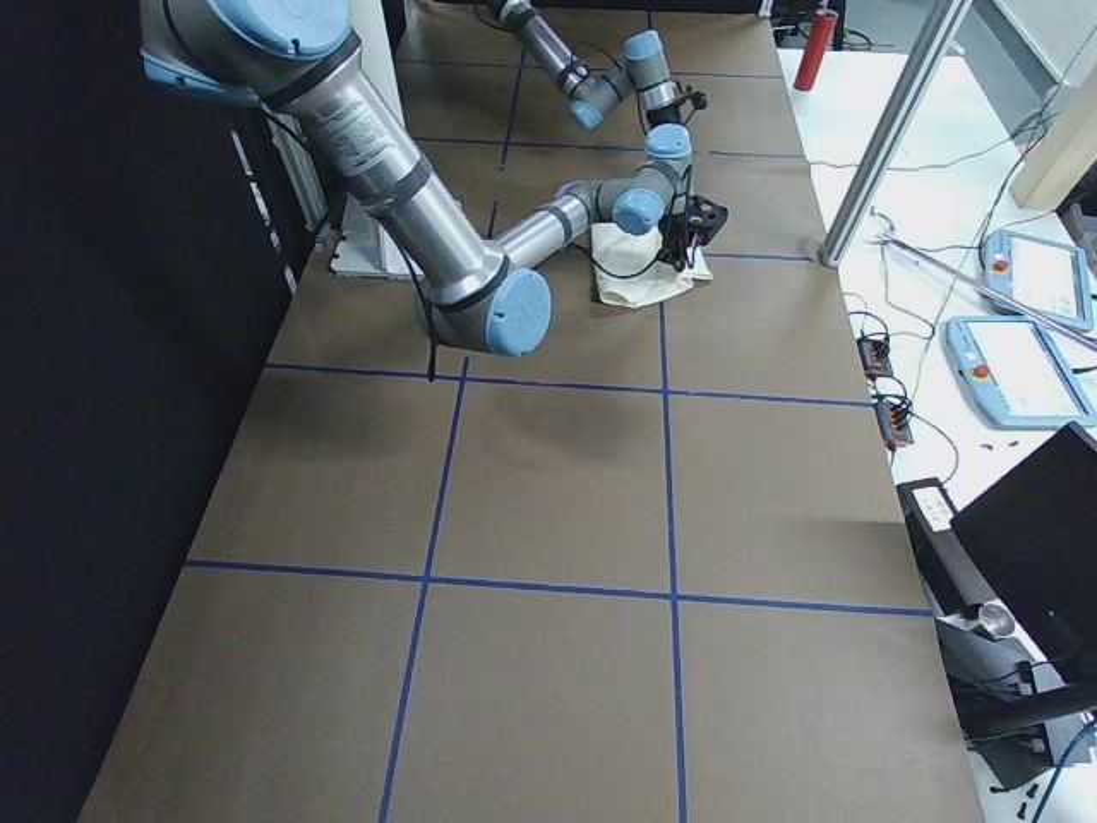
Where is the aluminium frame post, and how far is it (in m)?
(941, 30), 1.019 m
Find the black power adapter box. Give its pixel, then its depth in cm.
(953, 580), 106.7 cm
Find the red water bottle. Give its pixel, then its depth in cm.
(816, 47), 195.3 cm
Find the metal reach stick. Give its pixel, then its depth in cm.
(974, 280), 153.0 cm
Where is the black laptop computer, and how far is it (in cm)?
(1031, 537), 87.6 cm
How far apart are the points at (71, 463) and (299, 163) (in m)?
0.746
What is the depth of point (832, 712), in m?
0.909
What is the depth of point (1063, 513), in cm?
81.2
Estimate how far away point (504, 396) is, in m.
1.225
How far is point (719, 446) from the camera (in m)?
1.164
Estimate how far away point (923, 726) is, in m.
0.897
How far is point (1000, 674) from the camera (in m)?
0.989
